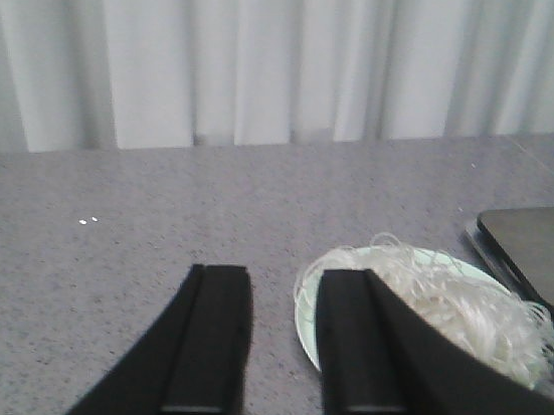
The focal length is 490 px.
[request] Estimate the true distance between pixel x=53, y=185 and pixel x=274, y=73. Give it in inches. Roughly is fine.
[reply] Straight line: 13 in.
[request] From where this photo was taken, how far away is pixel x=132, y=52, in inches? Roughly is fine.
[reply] Maybe 25 in.
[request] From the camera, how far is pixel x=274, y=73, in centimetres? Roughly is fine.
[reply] 67 cm, roughly.
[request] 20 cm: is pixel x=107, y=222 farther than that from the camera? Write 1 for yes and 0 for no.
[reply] 1
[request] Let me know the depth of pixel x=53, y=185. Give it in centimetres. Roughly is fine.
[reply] The camera is 62 cm from pixel x=53, y=185.
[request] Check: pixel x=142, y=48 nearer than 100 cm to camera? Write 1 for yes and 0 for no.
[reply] 1
